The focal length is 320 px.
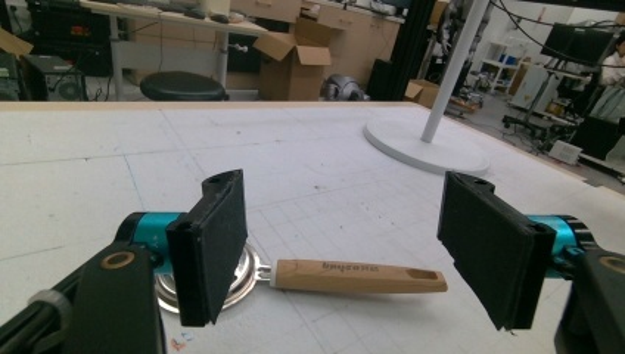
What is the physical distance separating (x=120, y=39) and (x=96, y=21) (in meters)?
0.93

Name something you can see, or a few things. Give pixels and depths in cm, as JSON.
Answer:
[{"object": "ladle", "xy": [353, 275], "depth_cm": 22.1}]

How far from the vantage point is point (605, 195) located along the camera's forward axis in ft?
1.69

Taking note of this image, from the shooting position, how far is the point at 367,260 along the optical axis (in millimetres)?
267

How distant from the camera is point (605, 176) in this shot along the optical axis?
109.79 inches

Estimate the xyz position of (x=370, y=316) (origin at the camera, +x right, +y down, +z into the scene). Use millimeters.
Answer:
(40, 95, 218)

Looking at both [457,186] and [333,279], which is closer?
[457,186]

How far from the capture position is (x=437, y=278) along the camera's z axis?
22.6cm

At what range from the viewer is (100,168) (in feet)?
1.00

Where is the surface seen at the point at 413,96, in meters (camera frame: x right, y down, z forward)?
(0.868, -0.693, 2.753)

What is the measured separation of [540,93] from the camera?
3.62 m

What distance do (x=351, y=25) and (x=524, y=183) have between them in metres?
2.87

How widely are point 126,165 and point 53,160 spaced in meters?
0.06

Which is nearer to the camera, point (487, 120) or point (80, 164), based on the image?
point (80, 164)

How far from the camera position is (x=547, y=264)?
0.07 m

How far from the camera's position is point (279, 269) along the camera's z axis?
218 mm

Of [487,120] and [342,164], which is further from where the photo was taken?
[487,120]

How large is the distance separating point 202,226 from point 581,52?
423.3cm
